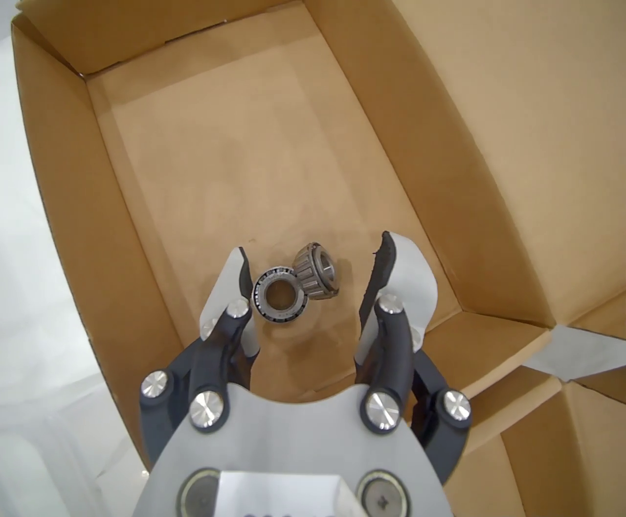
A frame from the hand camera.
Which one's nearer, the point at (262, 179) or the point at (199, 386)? the point at (199, 386)
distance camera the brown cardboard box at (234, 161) ~17.6 cm
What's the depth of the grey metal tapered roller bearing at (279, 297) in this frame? ~16.2 cm
